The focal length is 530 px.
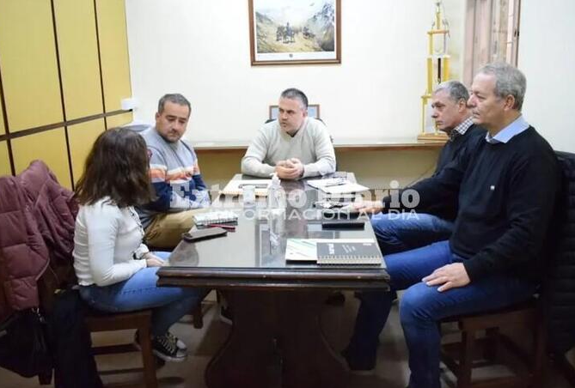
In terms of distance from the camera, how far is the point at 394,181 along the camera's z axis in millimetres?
4390

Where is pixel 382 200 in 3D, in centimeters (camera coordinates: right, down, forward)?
(48, 3, 266)

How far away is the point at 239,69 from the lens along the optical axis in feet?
14.0

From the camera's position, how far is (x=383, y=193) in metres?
3.04

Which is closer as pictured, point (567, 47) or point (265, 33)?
point (567, 47)

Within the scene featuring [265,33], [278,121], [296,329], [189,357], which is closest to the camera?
[296,329]

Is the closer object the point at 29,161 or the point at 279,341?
the point at 279,341

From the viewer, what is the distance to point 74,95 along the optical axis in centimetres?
330

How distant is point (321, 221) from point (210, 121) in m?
2.48

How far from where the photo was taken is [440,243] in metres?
2.34

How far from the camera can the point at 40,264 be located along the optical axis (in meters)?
1.81

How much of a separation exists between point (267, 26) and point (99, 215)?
2786mm

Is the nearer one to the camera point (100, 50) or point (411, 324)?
point (411, 324)

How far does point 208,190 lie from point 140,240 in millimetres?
1248

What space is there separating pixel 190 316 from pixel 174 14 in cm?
251

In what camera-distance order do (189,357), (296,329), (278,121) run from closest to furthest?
(296,329) → (189,357) → (278,121)

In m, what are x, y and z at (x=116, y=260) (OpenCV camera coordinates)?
(-0.63, 0.25, 1.96)

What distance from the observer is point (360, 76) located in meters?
4.23

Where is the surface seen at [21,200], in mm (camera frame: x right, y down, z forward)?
(-901, 22, 1801)

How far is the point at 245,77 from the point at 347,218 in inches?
94.8

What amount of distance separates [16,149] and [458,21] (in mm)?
3208

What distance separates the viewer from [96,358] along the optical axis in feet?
8.25

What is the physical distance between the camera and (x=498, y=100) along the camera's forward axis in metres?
1.94
